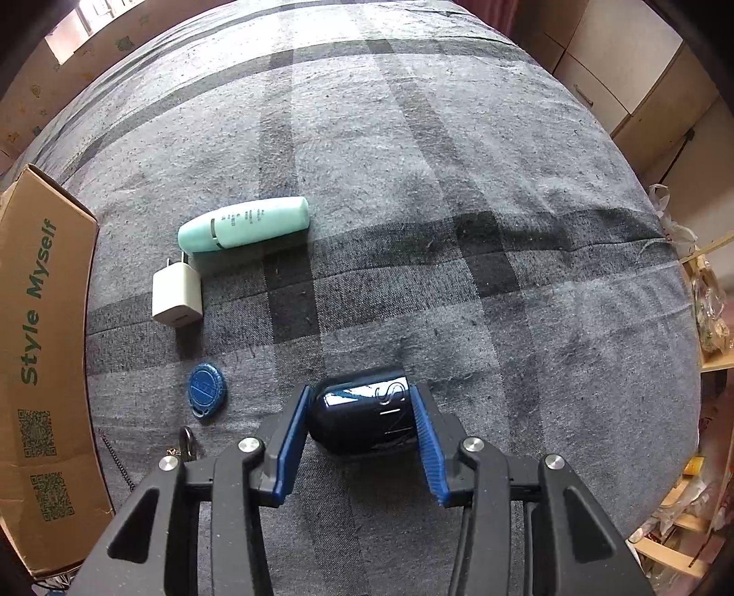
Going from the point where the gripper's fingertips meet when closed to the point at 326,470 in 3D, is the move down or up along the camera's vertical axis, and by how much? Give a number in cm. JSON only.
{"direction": "down", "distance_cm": 4.3}

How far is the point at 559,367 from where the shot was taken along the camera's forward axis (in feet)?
0.45

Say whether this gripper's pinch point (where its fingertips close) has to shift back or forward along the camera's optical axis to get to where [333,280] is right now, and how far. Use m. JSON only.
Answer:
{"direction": "forward", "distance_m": 0.024}

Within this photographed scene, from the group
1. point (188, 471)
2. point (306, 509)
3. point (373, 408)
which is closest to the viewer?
point (188, 471)

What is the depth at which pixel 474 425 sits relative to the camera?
0.438ft

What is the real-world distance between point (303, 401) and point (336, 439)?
2.1cm

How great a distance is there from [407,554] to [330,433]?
97 millimetres

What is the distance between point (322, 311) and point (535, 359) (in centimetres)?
12.3

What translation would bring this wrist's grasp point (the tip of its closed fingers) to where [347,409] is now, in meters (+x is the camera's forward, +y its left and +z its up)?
(-0.023, 0.007, 0.001)

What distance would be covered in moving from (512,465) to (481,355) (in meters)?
0.08

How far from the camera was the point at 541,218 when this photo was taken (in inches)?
6.25

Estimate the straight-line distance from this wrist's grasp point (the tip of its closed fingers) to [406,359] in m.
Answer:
0.03

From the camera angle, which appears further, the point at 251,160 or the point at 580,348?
the point at 251,160

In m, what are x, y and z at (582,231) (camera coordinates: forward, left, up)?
(0.155, -0.164, 0.064)

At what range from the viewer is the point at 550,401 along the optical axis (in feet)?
0.44

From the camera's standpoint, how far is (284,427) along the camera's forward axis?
0.09 meters

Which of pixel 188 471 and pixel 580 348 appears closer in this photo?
pixel 188 471

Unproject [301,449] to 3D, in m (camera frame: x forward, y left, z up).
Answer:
(0.096, 0.022, -0.049)

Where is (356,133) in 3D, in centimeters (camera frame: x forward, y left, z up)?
(18.0, 0.4, 13.9)

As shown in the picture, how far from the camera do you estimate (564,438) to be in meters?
0.13

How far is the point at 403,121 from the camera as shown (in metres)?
0.18

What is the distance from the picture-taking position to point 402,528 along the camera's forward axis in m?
0.12

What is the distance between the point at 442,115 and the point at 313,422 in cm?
23.9

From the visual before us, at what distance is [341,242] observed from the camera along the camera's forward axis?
157mm

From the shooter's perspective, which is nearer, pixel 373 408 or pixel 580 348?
pixel 373 408

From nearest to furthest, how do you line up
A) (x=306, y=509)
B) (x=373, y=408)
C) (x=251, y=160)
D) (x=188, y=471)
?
(x=188, y=471) < (x=373, y=408) < (x=306, y=509) < (x=251, y=160)

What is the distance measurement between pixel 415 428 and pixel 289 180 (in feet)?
0.55
